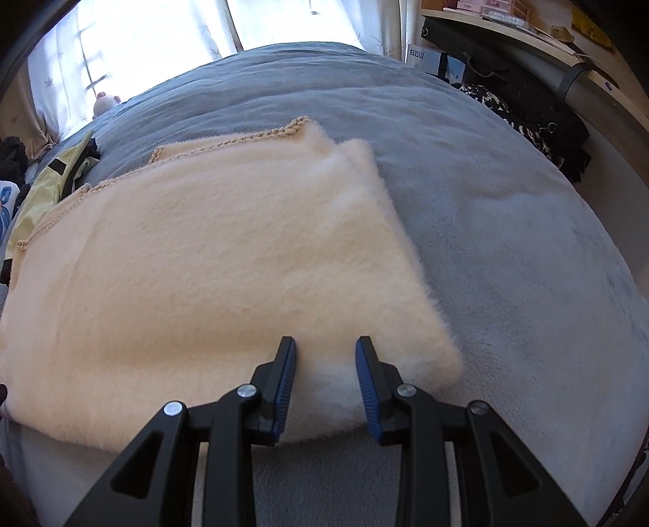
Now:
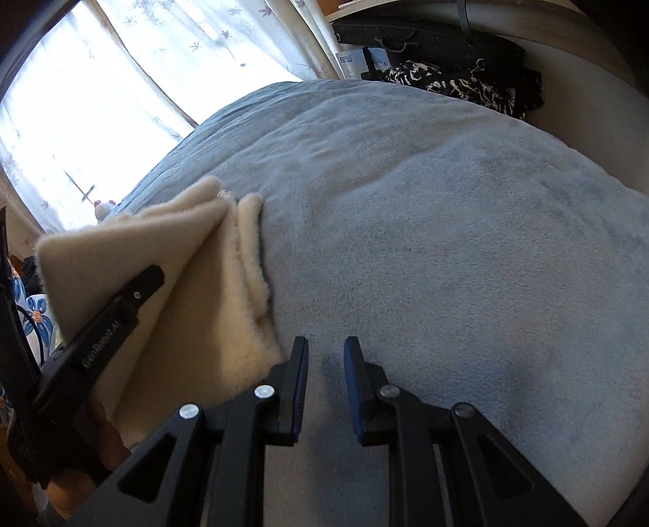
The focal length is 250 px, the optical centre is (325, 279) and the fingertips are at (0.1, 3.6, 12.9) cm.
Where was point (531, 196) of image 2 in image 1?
[600, 276]
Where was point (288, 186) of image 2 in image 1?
[413, 158]
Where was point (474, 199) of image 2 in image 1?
[575, 264]
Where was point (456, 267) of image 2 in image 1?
[572, 316]
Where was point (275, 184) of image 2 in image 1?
[389, 147]
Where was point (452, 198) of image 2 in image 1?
[562, 255]
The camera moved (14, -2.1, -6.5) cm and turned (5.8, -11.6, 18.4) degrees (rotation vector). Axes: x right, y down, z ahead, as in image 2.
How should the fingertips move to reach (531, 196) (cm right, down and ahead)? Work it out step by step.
In image 1: (600, 276)
Lens distortion: too large to triangulate
Estimated depth: about 14.9 cm
Right of the camera: about 17.6 cm
Down from the camera: about -7.1 cm
Offset = (right, down, depth) - fingertips = (17.6, -7.1, 14.9) - (0.1, 3.6, 12.9) = (17.5, -10.7, 2.0) cm
Would closing now pinch that exact spot? no
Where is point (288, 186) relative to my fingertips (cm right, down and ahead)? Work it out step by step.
In image 1: (413, 158)
Lens distortion: large, but it mostly cancels out here
With the camera's turn undone = (413, 158) rotated by (-5.8, 11.6, -18.4) degrees = (426, 150)
Disparity in x = 426 - 288 = 138 px
Pixels from centre = 426 - 325 = 101 px
Depth = (focal length * move right - pixels from centre * move ahead) / disparity = (250 * 14 - 101 * (-6.5)) / 138 = (3500 - (-656.5)) / 138 = 4156.5 / 138 = 30.1 cm
Right of the camera: about -4.8 cm
Down from the camera: about -11.9 cm
Offset = (right, down, depth) - fingertips = (-4.8, -11.9, 30.1) - (0.1, 3.6, 12.9) = (-4.9, -15.5, 17.2) cm
Would closing now pinch that exact spot? no
